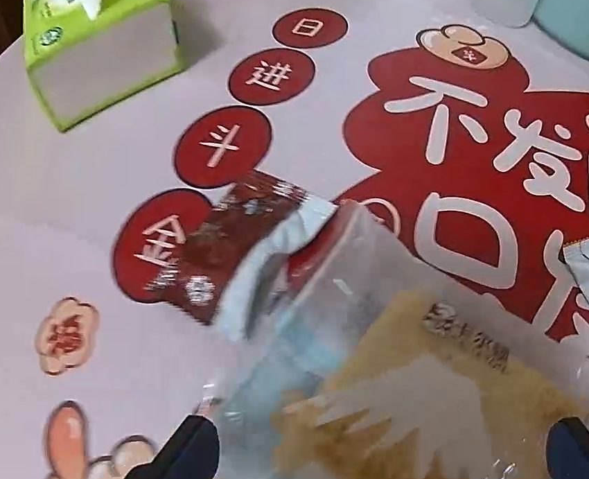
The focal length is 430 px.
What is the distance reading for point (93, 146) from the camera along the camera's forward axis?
0.246 meters

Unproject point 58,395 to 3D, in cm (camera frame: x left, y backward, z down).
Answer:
(11.6, -17.2, 6.7)

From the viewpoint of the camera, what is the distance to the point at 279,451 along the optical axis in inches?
5.48

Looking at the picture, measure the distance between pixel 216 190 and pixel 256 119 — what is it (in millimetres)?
55

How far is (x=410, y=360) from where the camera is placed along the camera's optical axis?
14.7 cm

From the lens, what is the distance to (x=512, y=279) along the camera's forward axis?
195 millimetres

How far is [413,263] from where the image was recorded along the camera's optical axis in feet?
0.595

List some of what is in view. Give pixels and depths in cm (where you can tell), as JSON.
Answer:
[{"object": "pink printed tabletop", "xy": [0, 265]}, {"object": "green tissue box", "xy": [103, 35], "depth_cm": 21.9}, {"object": "dark red wrapper", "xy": [229, 245], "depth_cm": 18.9}]

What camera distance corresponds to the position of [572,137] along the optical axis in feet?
0.821

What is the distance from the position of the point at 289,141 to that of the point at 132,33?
0.124 metres

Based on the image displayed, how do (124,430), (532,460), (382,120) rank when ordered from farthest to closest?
(382,120), (124,430), (532,460)

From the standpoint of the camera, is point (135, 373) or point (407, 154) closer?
point (135, 373)

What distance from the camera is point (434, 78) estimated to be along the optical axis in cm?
27.3

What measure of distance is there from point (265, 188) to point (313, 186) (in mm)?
26

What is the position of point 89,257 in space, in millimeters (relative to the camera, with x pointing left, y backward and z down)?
(109, -207, 6)

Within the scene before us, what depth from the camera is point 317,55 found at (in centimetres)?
28.4

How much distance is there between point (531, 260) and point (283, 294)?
5.18 inches
